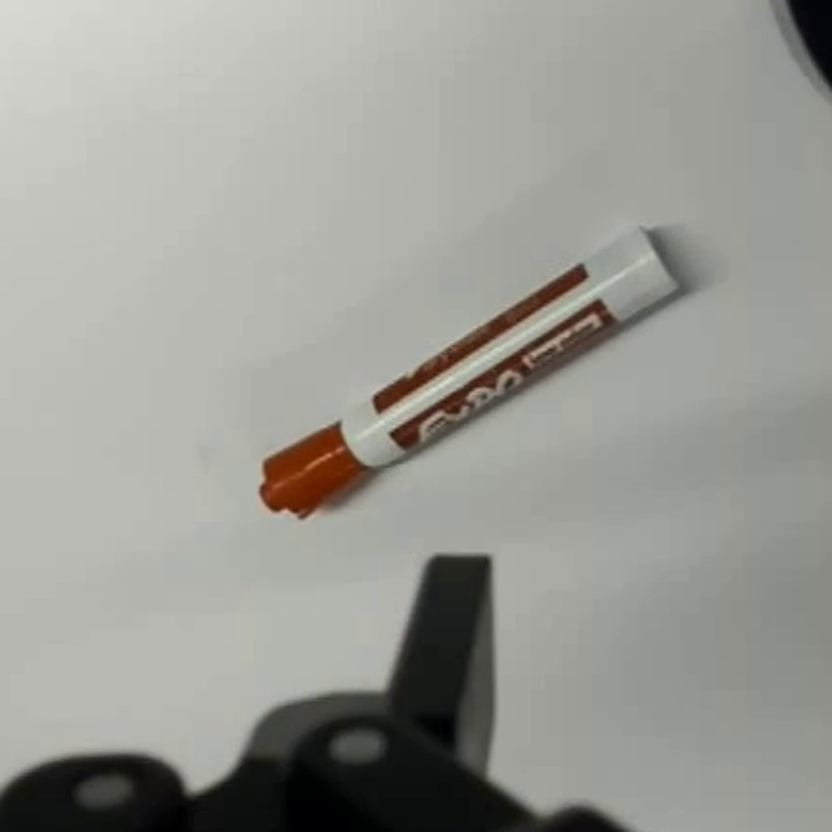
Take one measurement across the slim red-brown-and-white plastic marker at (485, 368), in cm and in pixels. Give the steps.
True size ≈ 12.2 cm
Opposite edges: (267, 507), (661, 257)
Apparent size = √((661 - 267)² + (507 - 257)²) = 467 px
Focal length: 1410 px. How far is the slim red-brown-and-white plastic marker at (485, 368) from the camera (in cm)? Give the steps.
Distance from the camera = focal length · true size / apparent size = 1410 · 12.2 / 467 = 36.8 cm
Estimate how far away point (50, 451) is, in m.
0.377
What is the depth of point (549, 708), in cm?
39.3
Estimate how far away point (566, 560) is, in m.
0.381
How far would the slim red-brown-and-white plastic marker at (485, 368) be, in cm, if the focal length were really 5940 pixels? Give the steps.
Distance from the camera = focal length · true size / apparent size = 5940 · 12.2 / 467 = 155.2 cm
